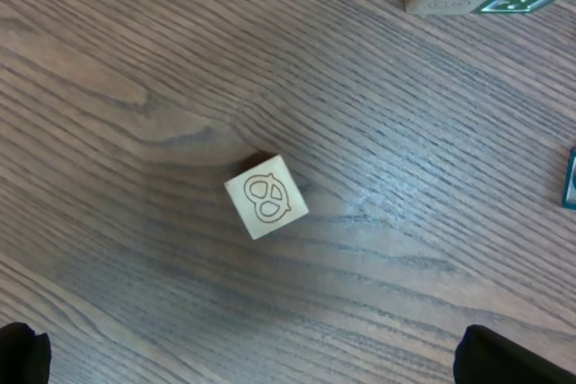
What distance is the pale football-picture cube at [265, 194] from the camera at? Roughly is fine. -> 19cm.
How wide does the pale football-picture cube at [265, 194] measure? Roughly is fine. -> 3cm.
